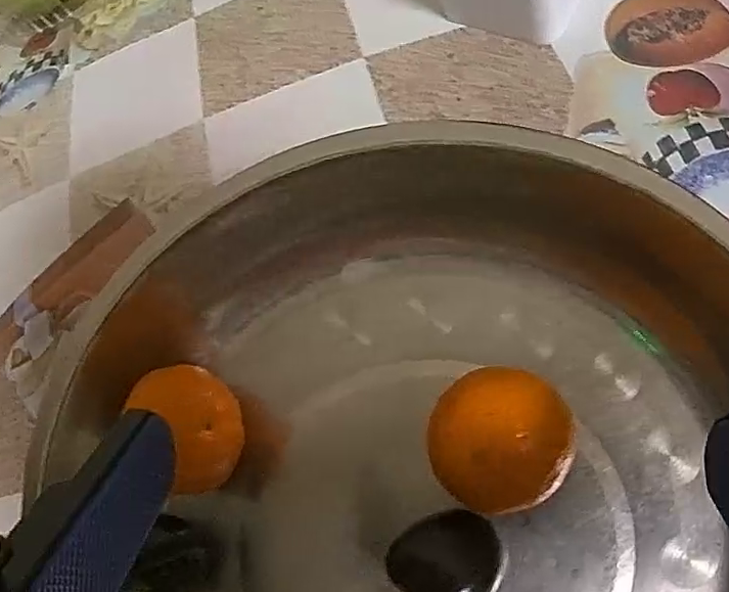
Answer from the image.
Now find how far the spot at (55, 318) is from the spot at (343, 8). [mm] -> 167
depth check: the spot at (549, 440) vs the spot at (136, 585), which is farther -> spot at (136, 585)
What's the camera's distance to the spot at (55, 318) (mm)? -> 223
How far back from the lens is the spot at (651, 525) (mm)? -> 151
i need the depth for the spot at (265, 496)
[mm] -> 182
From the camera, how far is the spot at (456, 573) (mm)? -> 142
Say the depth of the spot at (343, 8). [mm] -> 234
